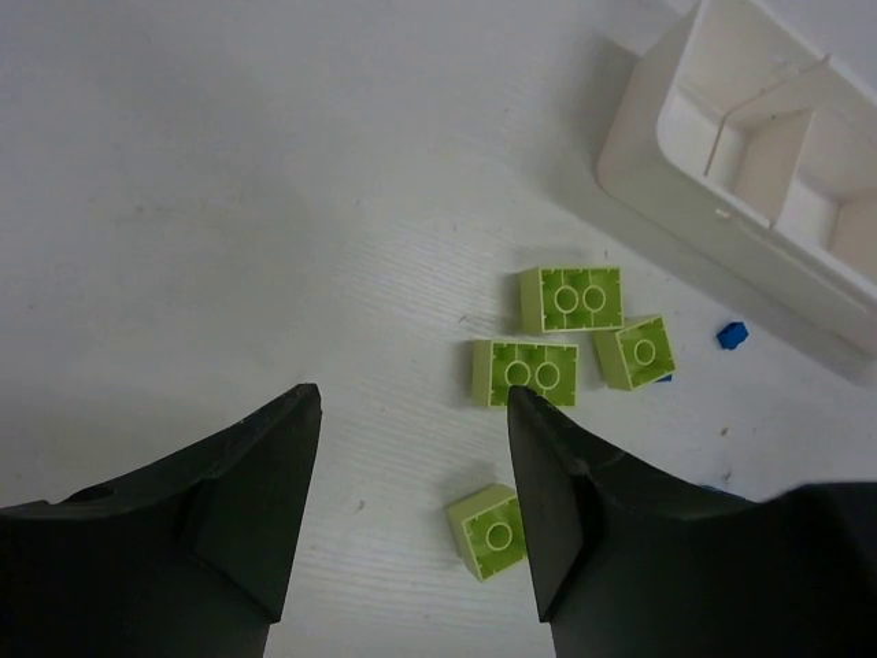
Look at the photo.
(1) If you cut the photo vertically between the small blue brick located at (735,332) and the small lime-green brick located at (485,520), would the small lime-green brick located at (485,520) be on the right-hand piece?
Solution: no
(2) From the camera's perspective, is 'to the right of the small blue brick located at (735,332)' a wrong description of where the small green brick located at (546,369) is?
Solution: yes
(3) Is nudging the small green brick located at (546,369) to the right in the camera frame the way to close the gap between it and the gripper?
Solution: no
